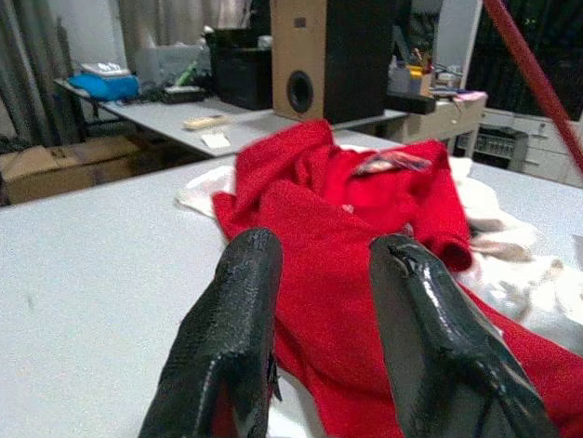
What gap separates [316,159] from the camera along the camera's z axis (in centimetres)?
51.5

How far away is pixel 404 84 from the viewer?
3.955 feet

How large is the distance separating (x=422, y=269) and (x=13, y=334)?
386mm

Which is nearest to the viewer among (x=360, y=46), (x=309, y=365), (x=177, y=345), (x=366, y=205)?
(x=177, y=345)

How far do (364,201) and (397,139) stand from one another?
34.58 inches

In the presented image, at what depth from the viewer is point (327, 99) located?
95.4 cm

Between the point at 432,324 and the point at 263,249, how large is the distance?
3.8cm

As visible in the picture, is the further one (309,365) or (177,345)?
(309,365)

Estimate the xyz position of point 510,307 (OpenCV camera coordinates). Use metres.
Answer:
(0.175, 0.071, 0.301)

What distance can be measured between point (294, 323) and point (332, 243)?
7.6cm

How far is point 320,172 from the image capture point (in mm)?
493

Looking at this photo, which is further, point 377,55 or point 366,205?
point 377,55

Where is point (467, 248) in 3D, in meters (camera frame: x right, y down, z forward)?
(0.146, 0.025, 0.314)

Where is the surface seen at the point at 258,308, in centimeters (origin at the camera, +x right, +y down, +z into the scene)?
(-0.6, 1.6, 6.6)

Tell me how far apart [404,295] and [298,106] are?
1007mm

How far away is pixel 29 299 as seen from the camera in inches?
14.76

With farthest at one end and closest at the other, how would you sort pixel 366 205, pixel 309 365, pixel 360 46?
pixel 360 46 > pixel 366 205 > pixel 309 365

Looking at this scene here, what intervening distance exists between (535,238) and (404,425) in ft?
1.133

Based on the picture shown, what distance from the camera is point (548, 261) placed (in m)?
0.335

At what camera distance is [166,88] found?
130.3 cm

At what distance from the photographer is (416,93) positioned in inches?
47.54

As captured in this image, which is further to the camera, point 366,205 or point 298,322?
point 366,205

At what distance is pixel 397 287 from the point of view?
77 millimetres
